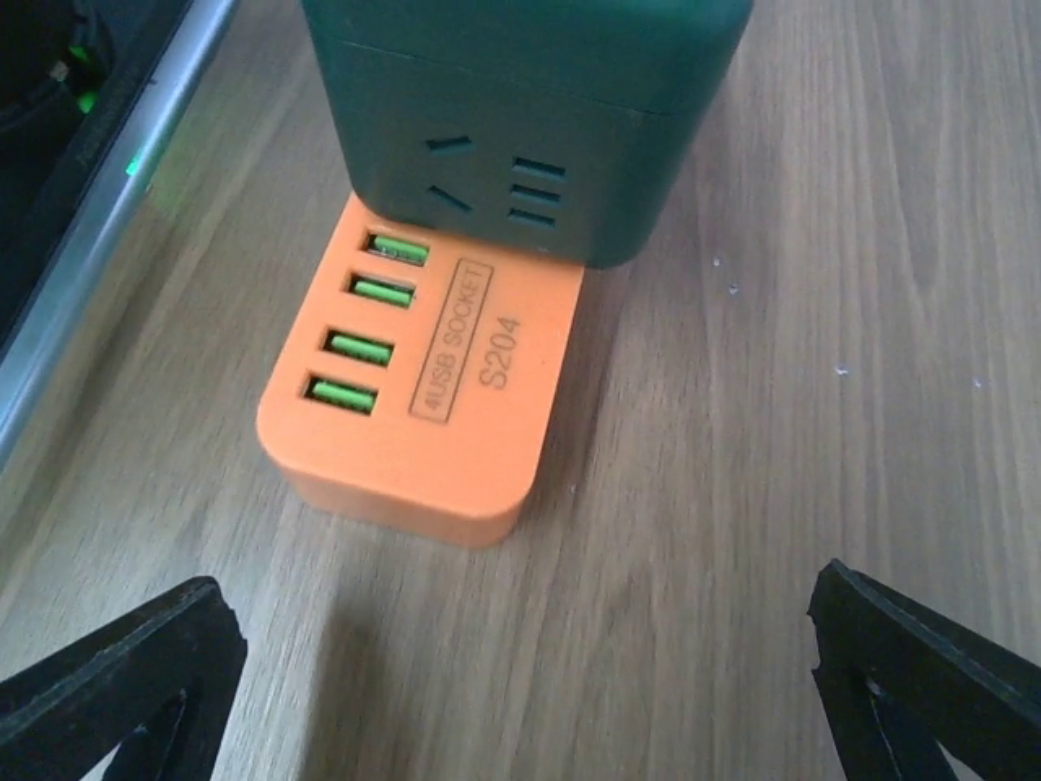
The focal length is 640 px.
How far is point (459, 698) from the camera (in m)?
0.122
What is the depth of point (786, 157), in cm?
18.1
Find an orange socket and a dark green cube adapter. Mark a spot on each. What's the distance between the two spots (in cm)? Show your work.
Orange socket: at (402, 415), depth ≈ 10.9 cm
Dark green cube adapter: at (514, 122), depth ≈ 8.9 cm
Gap in the image plane ≈ 4.6 cm
Depth gap = 10.9 − 8.9 = 2.0 cm
Straight-line distance = √(gap in the image plane² + depth gap²) = √(4.6² + 2.0²) = 5.0 cm
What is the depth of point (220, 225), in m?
0.155
